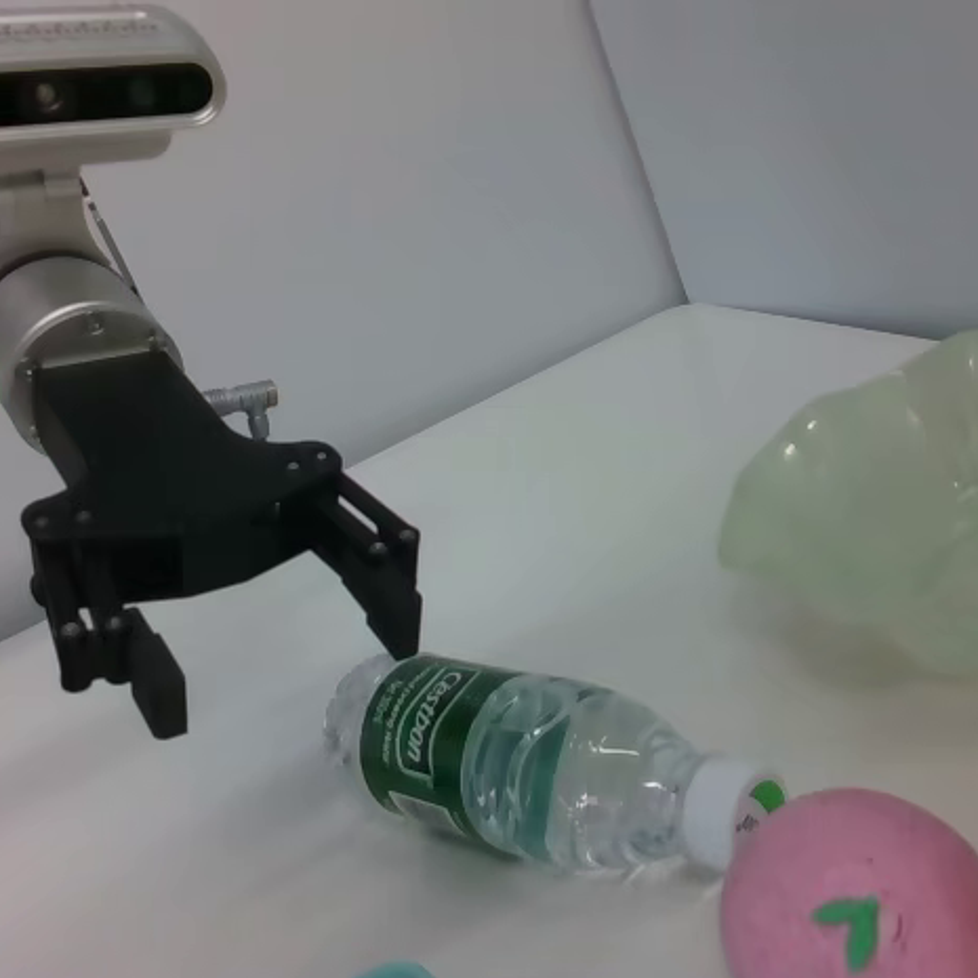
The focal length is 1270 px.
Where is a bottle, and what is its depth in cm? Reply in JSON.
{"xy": [558, 772], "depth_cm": 39.9}
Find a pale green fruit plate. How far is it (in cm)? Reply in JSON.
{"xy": [960, 505], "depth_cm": 52.6}
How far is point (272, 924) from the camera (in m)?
0.459
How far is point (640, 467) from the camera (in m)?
0.706
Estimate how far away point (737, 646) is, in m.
0.511
